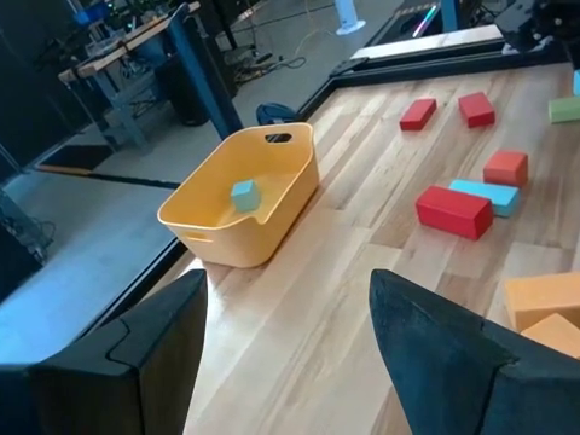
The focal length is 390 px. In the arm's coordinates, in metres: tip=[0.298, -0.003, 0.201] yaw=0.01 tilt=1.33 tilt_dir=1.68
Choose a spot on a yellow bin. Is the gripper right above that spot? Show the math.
Yellow bin: at (232, 237)
Going straight down, the gripper lands: below the picture
Offset right in the picture ~ -0.099 m
Offset up in the picture ~ 0.251 m
Picture right, in the arm's axes = (cos(yaw), sin(yaw)) = (cos(0.01), sin(0.01)) = (1.000, 0.010)
Picture up, in the arm's axes = (-sin(yaw), cos(yaw)) = (-0.010, 1.000)
Move = offset right * picture right + offset up * picture up = -0.099 * (1.000, 0.010) + 0.251 * (-0.010, 1.000) = (-0.102, 0.250) m
New position = tip + move = (0.298, -0.003) + (-0.102, 0.250) = (0.196, 0.247) m
Distance to move = sqrt((-0.102)**2 + 0.250**2) = 0.270 m
Lined up (within 0.02 m)? 0.270 >= 0.02, so no
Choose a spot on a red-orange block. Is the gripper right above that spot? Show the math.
Red-orange block: at (505, 169)
Going straight down, the gripper lands: below the picture
Offset right in the picture ~ 0.175 m
Offset up in the picture ~ 0.257 m
Picture right, in the arm's axes = (cos(yaw), sin(yaw)) = (cos(0.01), sin(0.01)) = (1.000, 0.010)
Picture up, in the arm's axes = (-sin(yaw), cos(yaw)) = (-0.010, 1.000)
Move = offset right * picture right + offset up * picture up = 0.175 * (1.000, 0.010) + 0.257 * (-0.010, 1.000) = (0.172, 0.259) m
New position = tip + move = (0.298, -0.003) + (0.172, 0.259) = (0.470, 0.256) m
Distance to move = sqrt(0.172**2 + 0.259**2) = 0.311 m
Lined up (within 0.02 m)? 0.311 >= 0.02, so no
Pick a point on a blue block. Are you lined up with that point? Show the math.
Blue block: at (503, 193)
Going straight down, the gripper lands: below the picture
Offset right in the picture ~ 0.162 m
Offset up in the picture ~ 0.237 m
Picture right, in the arm's axes = (cos(yaw), sin(yaw)) = (cos(0.01), sin(0.01)) = (1.000, 0.010)
Picture up, in the arm's axes = (-sin(yaw), cos(yaw)) = (-0.010, 1.000)
Move = offset right * picture right + offset up * picture up = 0.162 * (1.000, 0.010) + 0.237 * (-0.010, 1.000) = (0.160, 0.239) m
New position = tip + move = (0.298, -0.003) + (0.160, 0.239) = (0.458, 0.236) m
Distance to move = sqrt(0.160**2 + 0.239**2) = 0.288 m
Lined up (within 0.02 m)? 0.288 >= 0.02, so no
